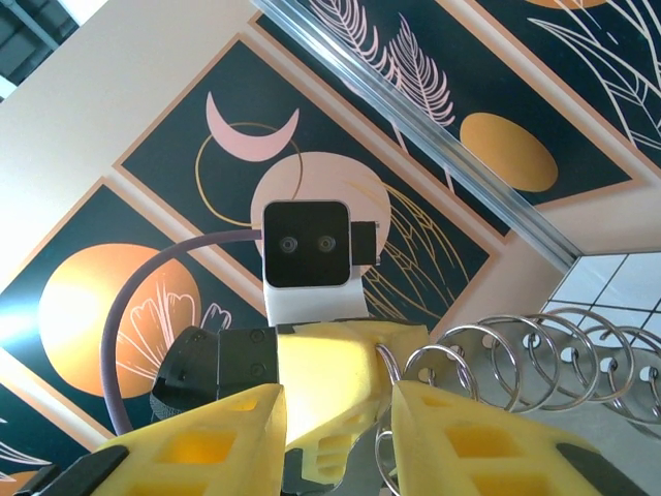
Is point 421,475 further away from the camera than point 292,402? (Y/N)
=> N
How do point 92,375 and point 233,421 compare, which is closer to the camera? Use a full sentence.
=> Of point 92,375 and point 233,421, nearest the camera position is point 233,421.
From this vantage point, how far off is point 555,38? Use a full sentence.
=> The depth at point 555,38 is 440 mm.
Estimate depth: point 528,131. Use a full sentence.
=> Point 528,131 sits 588 mm from the camera.
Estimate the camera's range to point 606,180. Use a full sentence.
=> From where the picture was taken, point 606,180 is about 560 mm away.
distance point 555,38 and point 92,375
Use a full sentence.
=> The 3D distance between point 555,38 and point 92,375 comes to 810 mm.
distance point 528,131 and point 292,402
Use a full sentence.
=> As the crow flies, point 528,131 to point 292,402 is 598 mm.
